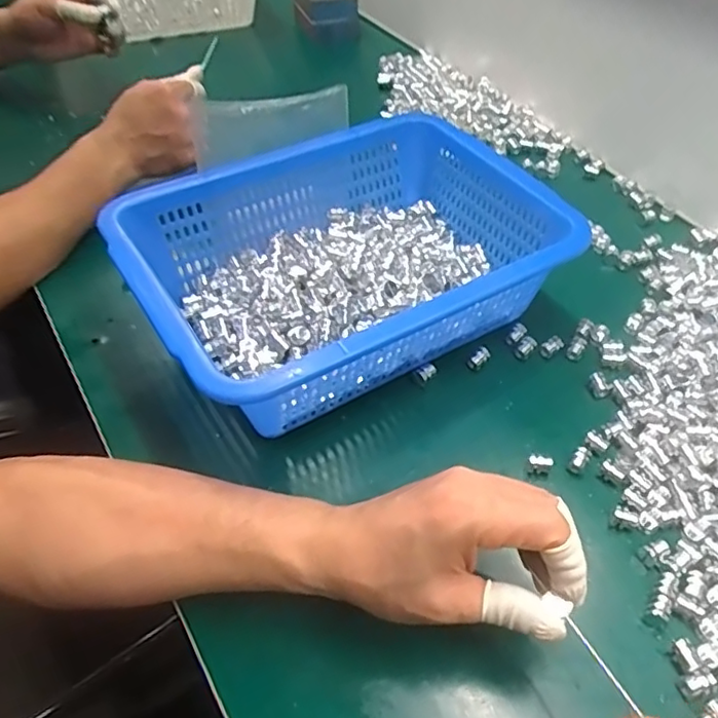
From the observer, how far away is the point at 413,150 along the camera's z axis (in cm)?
56.1

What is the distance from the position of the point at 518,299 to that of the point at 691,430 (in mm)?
158

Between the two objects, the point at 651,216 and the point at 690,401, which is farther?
the point at 651,216

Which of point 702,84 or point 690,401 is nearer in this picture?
point 690,401

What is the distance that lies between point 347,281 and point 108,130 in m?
0.280

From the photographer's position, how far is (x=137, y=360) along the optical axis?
48.9 cm

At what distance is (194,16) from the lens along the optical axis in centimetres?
90.6

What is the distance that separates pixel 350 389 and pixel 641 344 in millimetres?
240

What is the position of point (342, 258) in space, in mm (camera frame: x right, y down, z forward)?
(-11, -78, 491)

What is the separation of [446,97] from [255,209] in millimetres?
371

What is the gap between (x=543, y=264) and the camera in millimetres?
421

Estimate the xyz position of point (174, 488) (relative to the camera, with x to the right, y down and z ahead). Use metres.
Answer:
(-0.101, 0.072, 0.351)

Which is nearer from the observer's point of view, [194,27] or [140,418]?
[140,418]

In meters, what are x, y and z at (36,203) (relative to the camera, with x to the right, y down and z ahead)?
(-0.264, -0.127, 0.545)

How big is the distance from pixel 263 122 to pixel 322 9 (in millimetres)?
498

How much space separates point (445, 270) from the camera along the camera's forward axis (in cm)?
50.3

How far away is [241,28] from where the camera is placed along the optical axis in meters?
0.932

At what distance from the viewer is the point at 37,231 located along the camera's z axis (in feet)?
1.771

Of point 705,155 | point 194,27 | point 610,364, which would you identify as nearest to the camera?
point 610,364

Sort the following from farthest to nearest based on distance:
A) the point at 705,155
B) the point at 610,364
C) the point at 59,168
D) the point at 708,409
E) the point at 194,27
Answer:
the point at 194,27, the point at 705,155, the point at 59,168, the point at 610,364, the point at 708,409

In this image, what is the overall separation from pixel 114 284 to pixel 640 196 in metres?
0.517

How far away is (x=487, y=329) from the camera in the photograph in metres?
0.484

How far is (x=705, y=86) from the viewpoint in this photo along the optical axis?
653 mm
